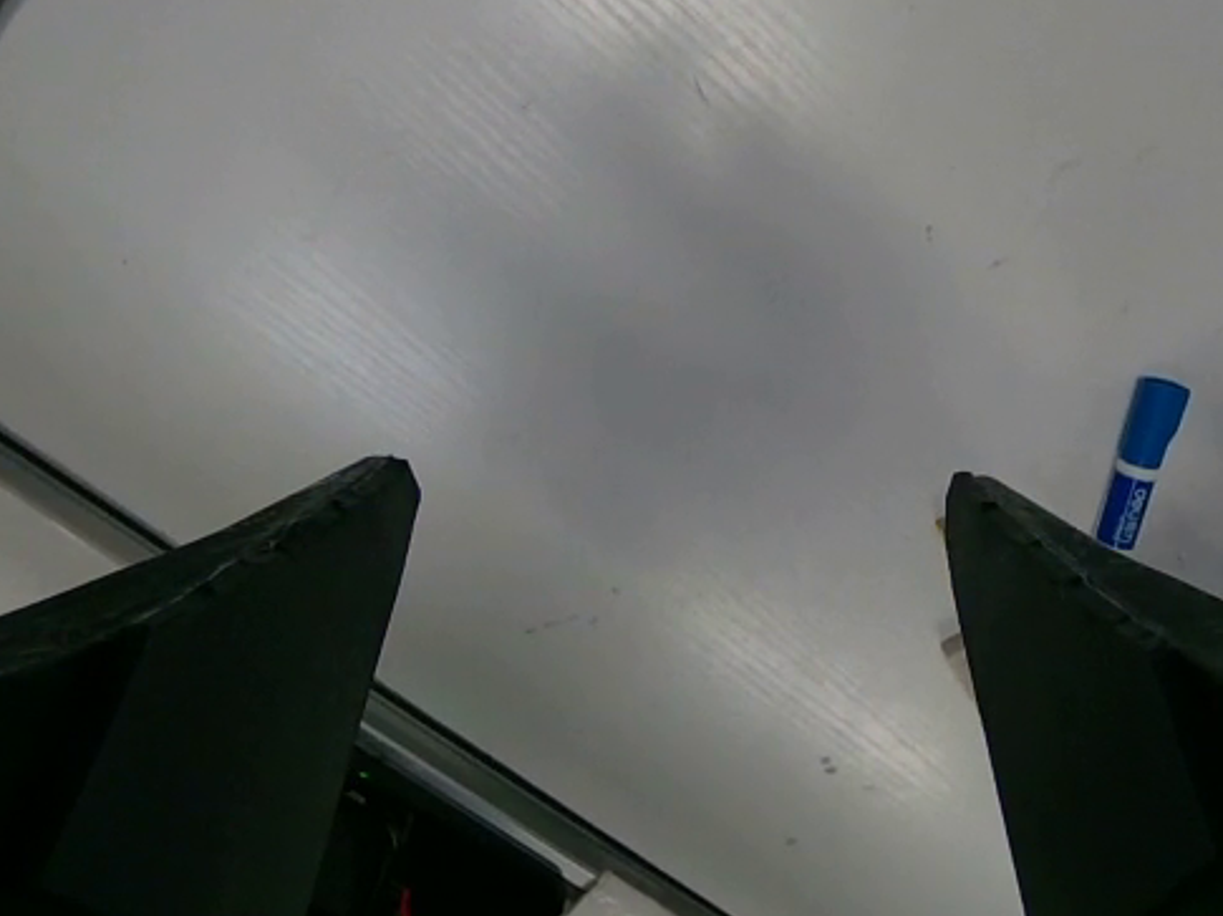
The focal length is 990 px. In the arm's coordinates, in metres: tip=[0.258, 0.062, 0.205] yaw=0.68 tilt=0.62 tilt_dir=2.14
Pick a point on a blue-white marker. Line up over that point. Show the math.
Blue-white marker: at (1158, 405)
Spot straight below the gripper: (654, 275)
Error right in the image ≈ 0.178 m
Error up in the image ≈ -0.046 m
Image right, in the arm's axes = (cos(yaw), sin(yaw)) = (cos(0.68), sin(0.68)) = (0.778, 0.629)
Image up, in the arm's axes = (-sin(yaw), cos(yaw)) = (-0.629, 0.778)
Move = error right · image right + error up · image up = 0.178 · (0.778, 0.629) + (-0.046) · (-0.629, 0.778) = (0.167, 0.076) m
New position = tip + move = (0.258, 0.062) + (0.167, 0.076) = (0.425, 0.138) m
Distance to move = √(0.167² + 0.076²) = 0.183 m
Lined up to begin with (within 0.02 m)? 0.183 ≥ 0.02, so no
